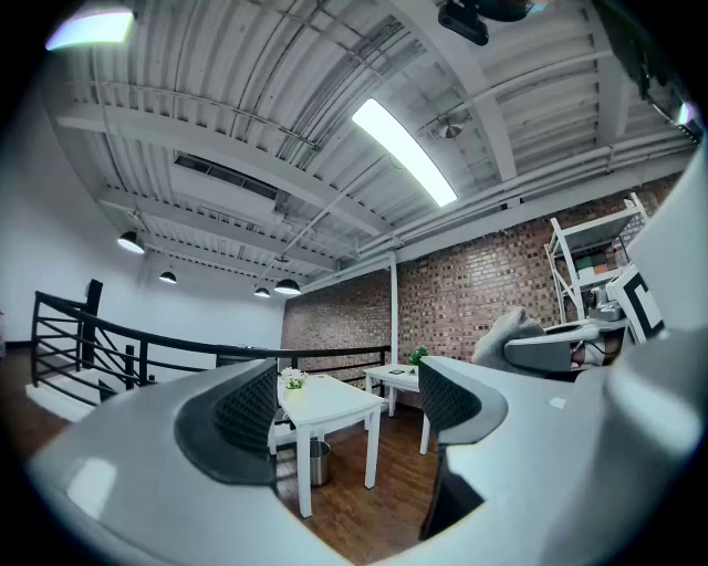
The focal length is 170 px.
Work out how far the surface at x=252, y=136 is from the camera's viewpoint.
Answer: Approx. 128.4 centimeters.
